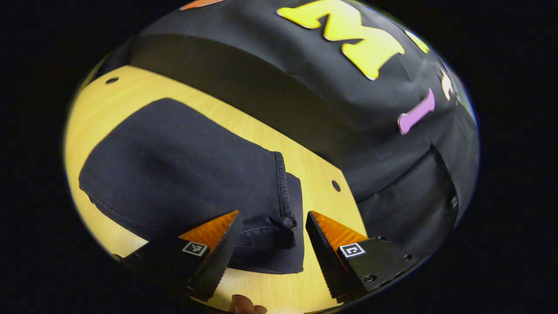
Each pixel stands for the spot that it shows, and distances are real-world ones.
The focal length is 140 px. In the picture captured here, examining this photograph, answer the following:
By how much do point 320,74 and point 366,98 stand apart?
156 mm

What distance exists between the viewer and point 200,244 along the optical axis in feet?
0.213

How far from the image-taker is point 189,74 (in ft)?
0.748

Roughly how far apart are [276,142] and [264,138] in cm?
3.8

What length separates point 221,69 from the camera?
0.749 feet

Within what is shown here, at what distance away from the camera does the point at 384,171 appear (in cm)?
53.8

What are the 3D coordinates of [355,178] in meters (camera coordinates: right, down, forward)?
(0.367, 0.104, 0.578)

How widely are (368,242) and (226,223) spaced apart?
118mm

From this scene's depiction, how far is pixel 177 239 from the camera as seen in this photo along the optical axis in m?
0.063

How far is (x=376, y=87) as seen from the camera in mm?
261

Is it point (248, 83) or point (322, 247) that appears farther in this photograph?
point (248, 83)

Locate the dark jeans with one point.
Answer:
(183, 174)

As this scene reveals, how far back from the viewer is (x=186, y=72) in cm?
22.1

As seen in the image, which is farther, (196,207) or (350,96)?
(350,96)

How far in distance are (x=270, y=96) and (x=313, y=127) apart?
0.160m

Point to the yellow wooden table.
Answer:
(126, 93)

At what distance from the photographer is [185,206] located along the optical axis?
10.7 centimetres

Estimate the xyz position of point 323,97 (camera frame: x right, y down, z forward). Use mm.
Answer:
(114, -171, 300)

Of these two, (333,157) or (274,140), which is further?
(333,157)
